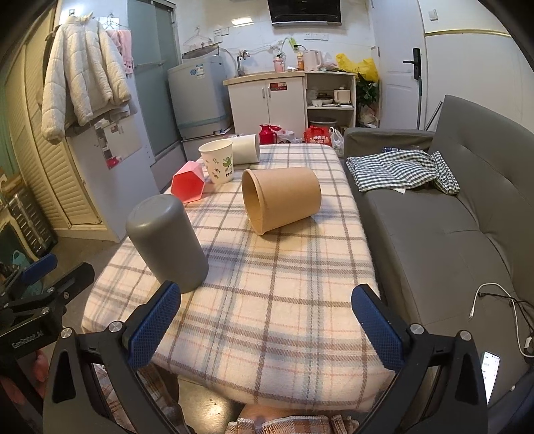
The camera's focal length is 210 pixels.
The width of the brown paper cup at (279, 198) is 72mm.
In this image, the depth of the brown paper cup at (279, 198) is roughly 242mm.
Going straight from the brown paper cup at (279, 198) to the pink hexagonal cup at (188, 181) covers 204mm.
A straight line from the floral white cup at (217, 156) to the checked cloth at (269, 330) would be 324mm long.
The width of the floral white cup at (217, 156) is 59mm.
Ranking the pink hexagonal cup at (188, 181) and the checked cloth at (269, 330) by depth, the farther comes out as the pink hexagonal cup.
